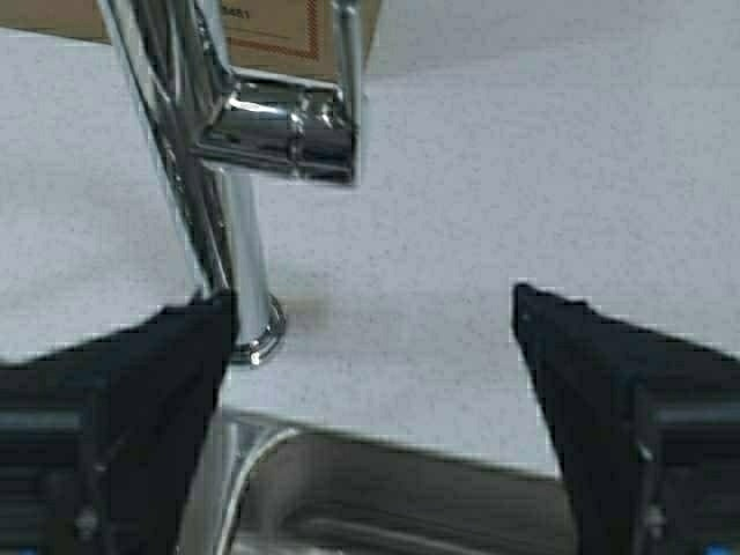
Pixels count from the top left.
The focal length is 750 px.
- What's the range from the camera to the lever in centimeters? Number only.
= 32.1
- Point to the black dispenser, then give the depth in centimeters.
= no black dispenser visible
- Which sits in front relative to the camera, the spot at (214,78) or the spot at (507,354)?
= spot at (214,78)
